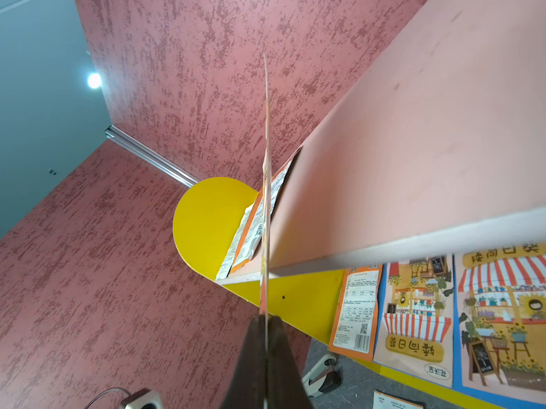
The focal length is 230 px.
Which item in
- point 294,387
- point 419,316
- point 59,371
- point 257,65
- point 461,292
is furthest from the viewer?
point 59,371

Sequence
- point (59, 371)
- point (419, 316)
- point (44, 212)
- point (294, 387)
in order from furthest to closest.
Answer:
point (44, 212)
point (59, 371)
point (419, 316)
point (294, 387)

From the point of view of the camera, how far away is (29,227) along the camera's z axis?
62.2 centimetres

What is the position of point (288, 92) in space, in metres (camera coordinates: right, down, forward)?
(0.029, -0.203, 0.441)

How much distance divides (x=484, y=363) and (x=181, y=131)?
0.732 m

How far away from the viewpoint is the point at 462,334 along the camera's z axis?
286 mm

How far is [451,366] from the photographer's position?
0.282 m

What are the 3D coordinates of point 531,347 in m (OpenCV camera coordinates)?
(0.247, 0.128, 0.232)

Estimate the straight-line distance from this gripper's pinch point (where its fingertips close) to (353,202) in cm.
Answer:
7.3

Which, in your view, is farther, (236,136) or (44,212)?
(44,212)

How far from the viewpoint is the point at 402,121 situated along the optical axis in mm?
120

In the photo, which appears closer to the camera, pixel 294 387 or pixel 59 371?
pixel 294 387

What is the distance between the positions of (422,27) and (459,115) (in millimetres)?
114

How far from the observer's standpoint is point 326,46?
14.18 inches

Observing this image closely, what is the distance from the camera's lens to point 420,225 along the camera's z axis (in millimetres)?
79

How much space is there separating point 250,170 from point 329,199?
54.7 centimetres

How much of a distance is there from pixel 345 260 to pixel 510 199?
65 millimetres

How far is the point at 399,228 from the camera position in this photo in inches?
3.38

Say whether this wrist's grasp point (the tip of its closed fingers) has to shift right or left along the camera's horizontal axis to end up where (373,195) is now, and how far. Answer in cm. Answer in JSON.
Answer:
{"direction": "right", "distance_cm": 5.1}

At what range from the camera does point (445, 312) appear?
0.315m

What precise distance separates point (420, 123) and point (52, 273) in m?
0.871

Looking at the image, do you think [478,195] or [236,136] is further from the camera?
[236,136]

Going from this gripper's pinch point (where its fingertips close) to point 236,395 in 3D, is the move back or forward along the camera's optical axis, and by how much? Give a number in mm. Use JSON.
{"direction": "back", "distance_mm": 36}

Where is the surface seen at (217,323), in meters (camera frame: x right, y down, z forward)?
(-0.181, 0.359, 0.742)

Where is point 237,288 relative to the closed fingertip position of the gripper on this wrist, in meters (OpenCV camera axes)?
(-0.065, 0.101, 0.344)

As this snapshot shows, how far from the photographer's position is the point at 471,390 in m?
0.257

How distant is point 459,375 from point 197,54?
1.996ft
